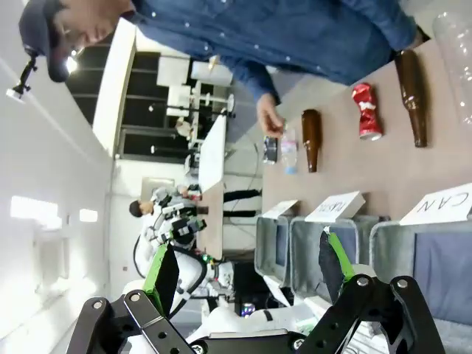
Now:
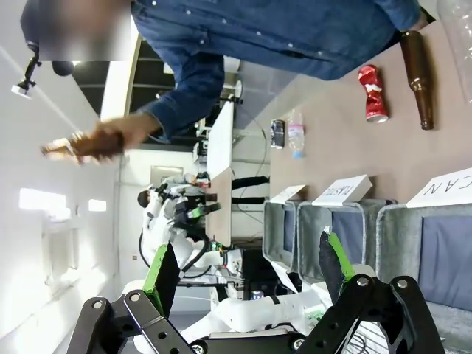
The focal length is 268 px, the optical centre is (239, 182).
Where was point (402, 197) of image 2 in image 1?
[395, 214]
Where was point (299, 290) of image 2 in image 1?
[291, 304]
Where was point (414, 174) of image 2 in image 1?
[407, 191]
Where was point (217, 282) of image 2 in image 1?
[208, 294]
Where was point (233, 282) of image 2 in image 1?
[224, 294]
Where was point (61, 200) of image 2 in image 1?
[53, 209]
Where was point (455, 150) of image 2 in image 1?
[448, 168]
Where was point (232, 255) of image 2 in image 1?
[223, 268]
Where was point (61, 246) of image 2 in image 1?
[52, 256]
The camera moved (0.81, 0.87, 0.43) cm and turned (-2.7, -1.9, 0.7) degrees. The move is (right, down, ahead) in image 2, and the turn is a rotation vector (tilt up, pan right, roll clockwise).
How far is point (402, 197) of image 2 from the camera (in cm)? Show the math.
Match in image 1: (395, 214)
Lens distortion: too large to triangulate
Depth by eye ≈ 47.5 cm
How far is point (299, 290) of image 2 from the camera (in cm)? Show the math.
Match in image 1: (291, 304)
Lens distortion: too large to triangulate
Depth by eye ≈ 91.4 cm
